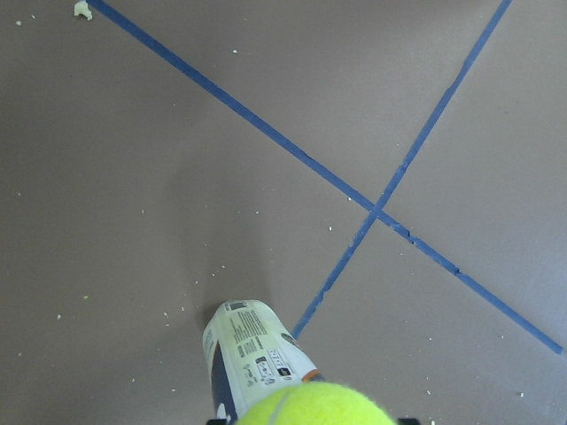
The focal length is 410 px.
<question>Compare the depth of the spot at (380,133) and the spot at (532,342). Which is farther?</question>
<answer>spot at (532,342)</answer>
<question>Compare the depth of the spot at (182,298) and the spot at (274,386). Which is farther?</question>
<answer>spot at (182,298)</answer>
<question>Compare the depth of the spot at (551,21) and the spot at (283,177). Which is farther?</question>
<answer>spot at (551,21)</answer>
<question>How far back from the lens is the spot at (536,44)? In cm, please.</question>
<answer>48.0</answer>
